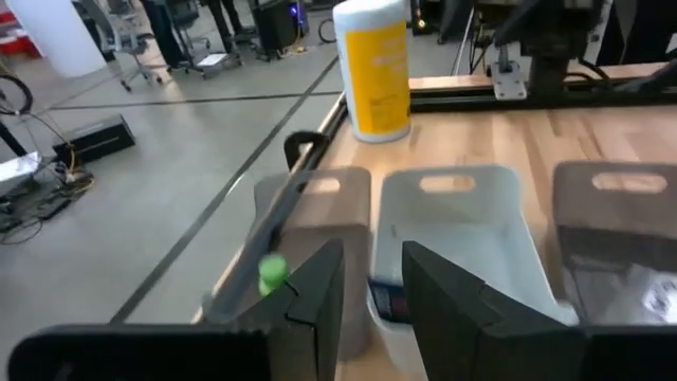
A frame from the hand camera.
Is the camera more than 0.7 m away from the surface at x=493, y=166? nope
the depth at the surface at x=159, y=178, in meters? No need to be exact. around 2.70 m
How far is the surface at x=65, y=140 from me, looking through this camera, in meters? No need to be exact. around 3.01 m
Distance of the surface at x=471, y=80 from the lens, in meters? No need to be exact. around 0.67 m
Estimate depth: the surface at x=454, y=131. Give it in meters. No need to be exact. around 0.57 m
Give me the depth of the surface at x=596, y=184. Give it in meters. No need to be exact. around 0.35 m
